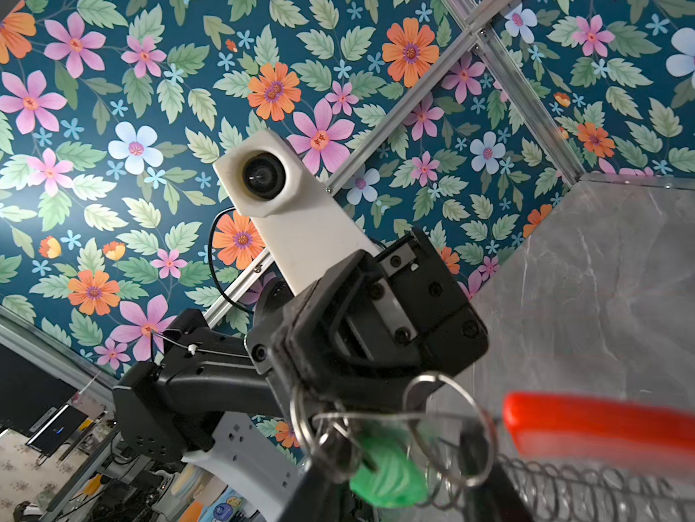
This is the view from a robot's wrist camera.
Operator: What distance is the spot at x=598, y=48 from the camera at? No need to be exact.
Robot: approximately 18 inches
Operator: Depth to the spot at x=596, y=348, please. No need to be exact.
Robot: approximately 17 inches
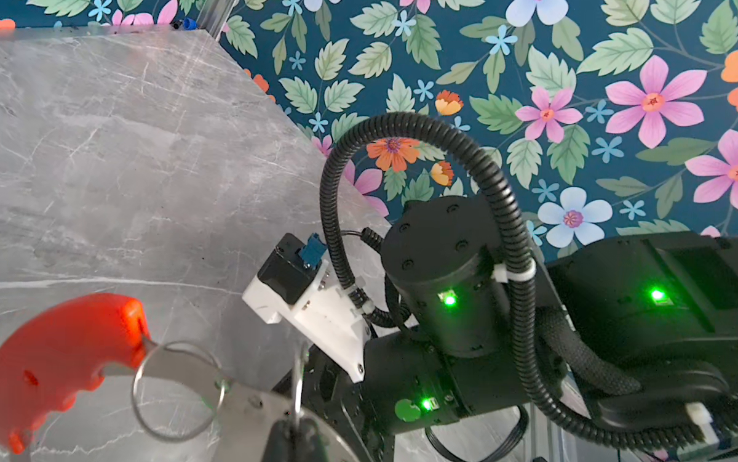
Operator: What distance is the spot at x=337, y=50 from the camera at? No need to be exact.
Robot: approximately 26 inches
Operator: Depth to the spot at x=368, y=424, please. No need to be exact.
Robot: approximately 10 inches
